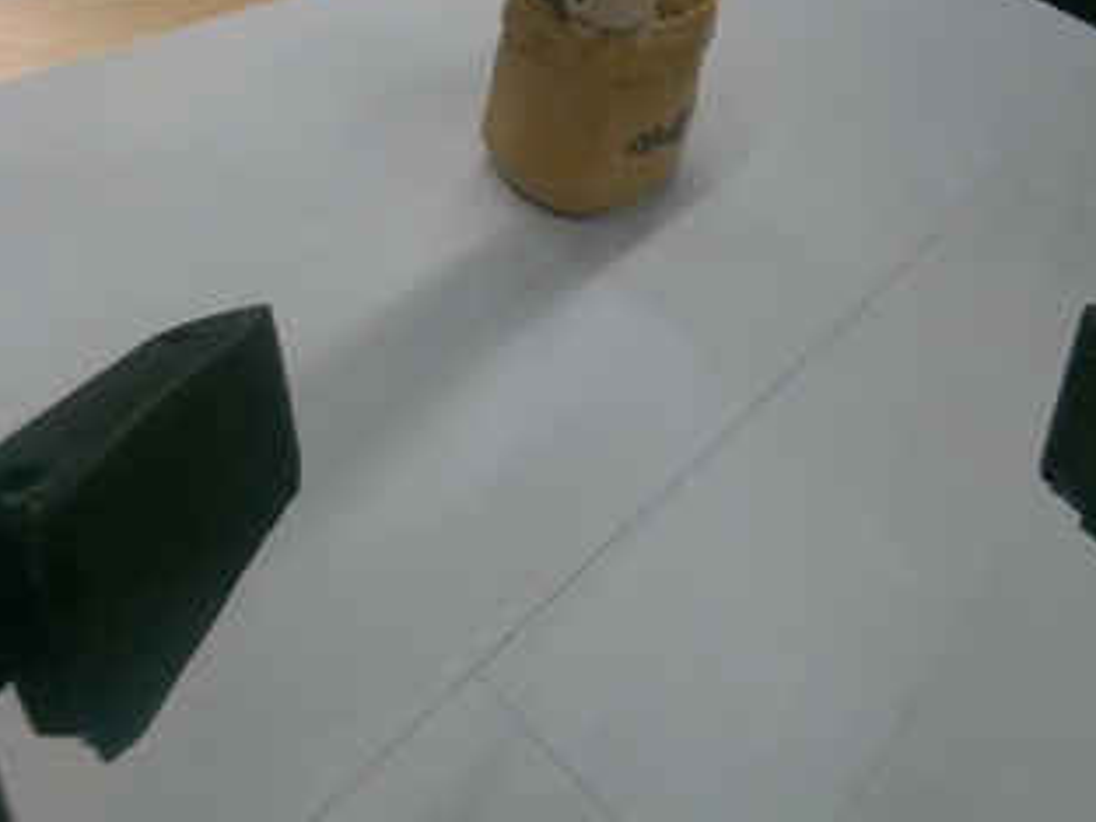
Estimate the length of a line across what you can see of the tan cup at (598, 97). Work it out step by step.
True size ≈ 7.6 cm
Endpoints: (491, 97), (695, 97)
Size in pixels = 695 − 491 = 204 px
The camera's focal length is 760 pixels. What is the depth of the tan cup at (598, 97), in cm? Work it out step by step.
Distance from the camera = focal length × true size ÷ size in pixels = 760 × 7.6 ÷ 204 = 28.3 cm
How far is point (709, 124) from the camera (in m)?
0.355
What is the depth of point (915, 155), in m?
0.368
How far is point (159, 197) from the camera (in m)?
0.273
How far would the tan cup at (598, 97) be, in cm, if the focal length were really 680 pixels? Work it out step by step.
Distance from the camera = focal length × true size ÷ size in pixels = 680 × 7.6 ÷ 204 = 25.3 cm
